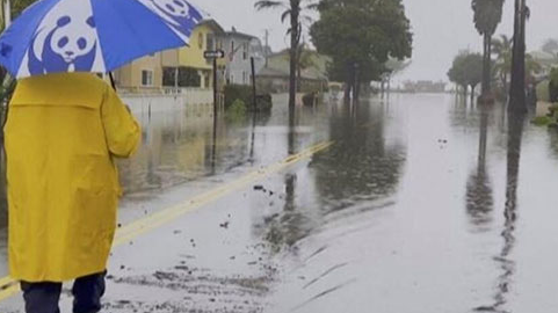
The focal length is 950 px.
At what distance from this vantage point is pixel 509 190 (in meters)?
14.0

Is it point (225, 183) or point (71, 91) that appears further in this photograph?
point (225, 183)

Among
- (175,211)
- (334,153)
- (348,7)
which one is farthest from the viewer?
(348,7)

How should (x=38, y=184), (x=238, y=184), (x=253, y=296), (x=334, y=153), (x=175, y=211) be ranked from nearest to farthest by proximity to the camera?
1. (x=38, y=184)
2. (x=253, y=296)
3. (x=175, y=211)
4. (x=238, y=184)
5. (x=334, y=153)

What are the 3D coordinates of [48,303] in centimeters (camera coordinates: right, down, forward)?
(-119, 76, 491)

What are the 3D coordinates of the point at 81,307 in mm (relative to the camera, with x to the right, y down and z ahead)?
(-1111, 853, 5365)

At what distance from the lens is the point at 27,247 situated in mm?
4816

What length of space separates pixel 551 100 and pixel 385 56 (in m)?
36.0

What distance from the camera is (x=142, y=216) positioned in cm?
1079

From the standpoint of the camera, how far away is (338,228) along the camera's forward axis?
33.6 ft

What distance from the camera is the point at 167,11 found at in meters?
5.28

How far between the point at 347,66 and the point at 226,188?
66.8m

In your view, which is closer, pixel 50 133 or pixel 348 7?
pixel 50 133

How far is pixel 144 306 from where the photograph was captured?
22.0 feet

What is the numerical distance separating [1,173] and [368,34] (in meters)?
63.3

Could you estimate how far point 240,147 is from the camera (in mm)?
21284

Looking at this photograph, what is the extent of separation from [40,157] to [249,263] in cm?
374

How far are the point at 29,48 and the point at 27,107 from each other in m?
0.31

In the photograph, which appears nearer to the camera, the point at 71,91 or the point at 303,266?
the point at 71,91

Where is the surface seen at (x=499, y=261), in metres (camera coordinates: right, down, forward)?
(2.00, 0.95, 8.63)

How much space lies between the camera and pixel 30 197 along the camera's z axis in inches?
190

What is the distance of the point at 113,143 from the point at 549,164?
1484cm

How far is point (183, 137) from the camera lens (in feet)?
80.3
